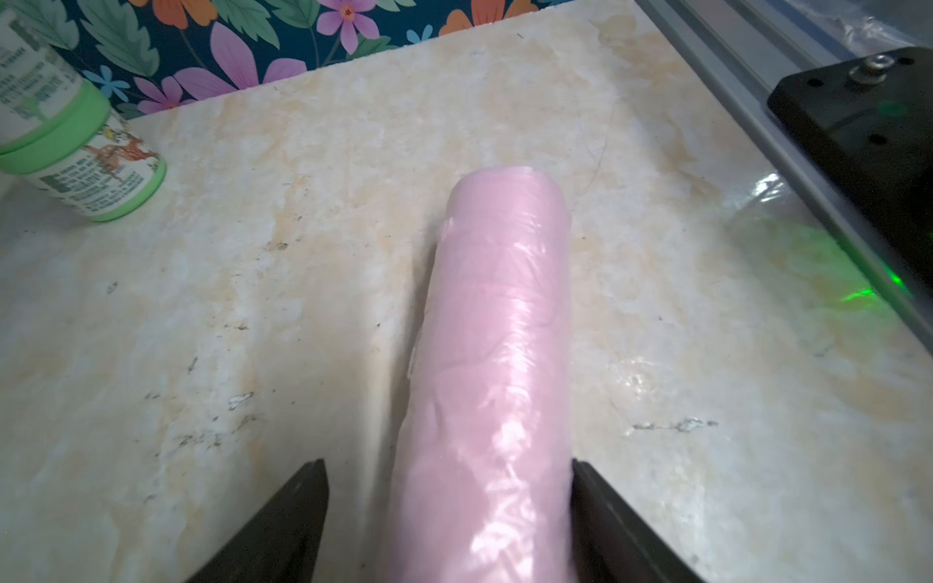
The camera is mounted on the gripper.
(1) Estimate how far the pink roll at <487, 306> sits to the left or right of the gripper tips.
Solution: 1.1 cm right
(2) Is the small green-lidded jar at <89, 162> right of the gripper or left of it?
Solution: left
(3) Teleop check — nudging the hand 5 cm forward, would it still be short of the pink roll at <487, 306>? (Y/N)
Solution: N
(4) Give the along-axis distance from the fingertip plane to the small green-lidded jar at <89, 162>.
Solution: about 14.8 cm
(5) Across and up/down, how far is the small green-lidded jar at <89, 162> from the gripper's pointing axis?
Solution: 21.9 cm left / 6.6 cm up
